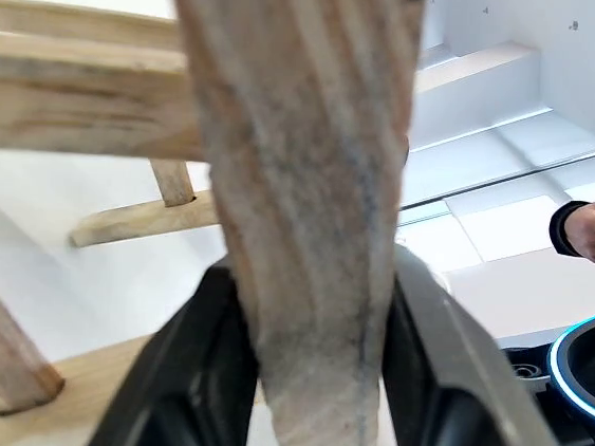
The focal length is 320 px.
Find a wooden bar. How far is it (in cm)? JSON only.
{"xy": [37, 93], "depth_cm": 5.9}
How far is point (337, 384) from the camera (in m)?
0.071
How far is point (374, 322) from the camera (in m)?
0.063
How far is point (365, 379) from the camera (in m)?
0.071
